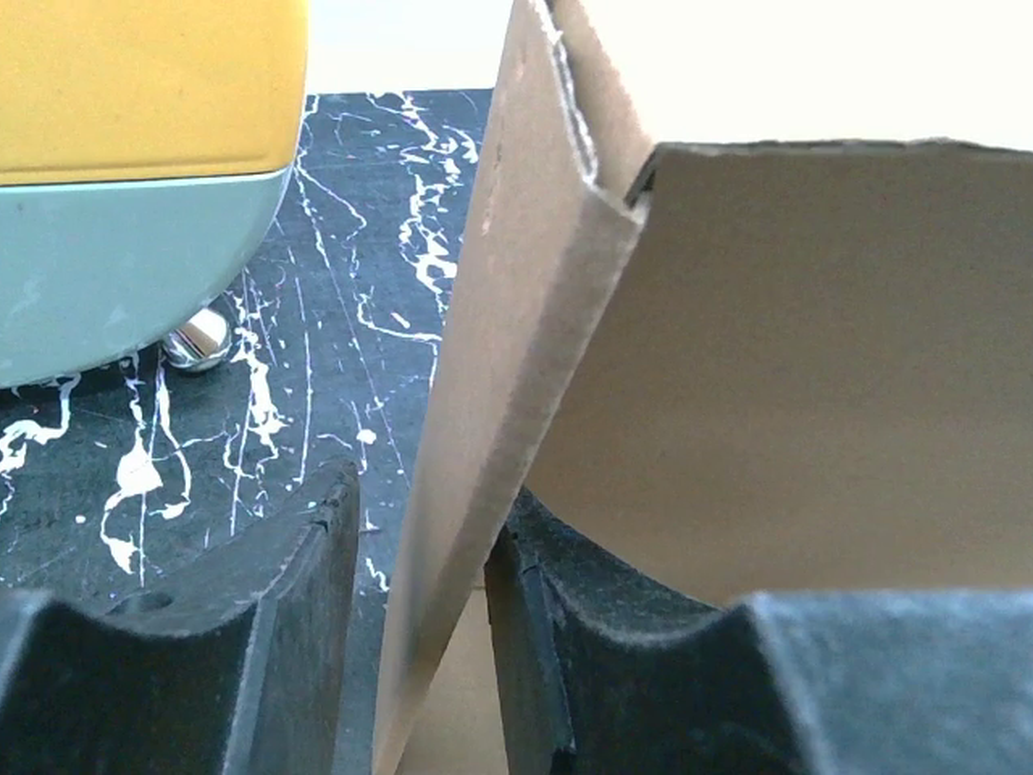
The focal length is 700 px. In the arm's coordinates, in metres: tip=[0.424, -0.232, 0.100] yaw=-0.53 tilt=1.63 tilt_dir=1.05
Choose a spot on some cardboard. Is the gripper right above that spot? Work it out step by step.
Cardboard: at (827, 412)
Spot straight below the gripper: (380, 638)
Error right in the image ≈ 0.092 m
Error up in the image ≈ 0.016 m
Image right, in the arm's axes = (cos(yaw), sin(yaw)) = (cos(-0.53), sin(-0.53)) = (0.863, -0.506)
Image up, in the arm's axes = (-sin(yaw), cos(yaw)) = (0.506, 0.863)
Move = error right × image right + error up × image up = 0.092 × (0.863, -0.506) + 0.016 × (0.506, 0.863) = (0.087, -0.033) m
Goal = tip + move = (0.424, -0.232) + (0.087, -0.033) = (0.511, -0.265) m
Distance to move = √(0.087² + (-0.033)²) = 0.093 m
Lined up (within 0.02 m)? 0.093 ≥ 0.02, so no
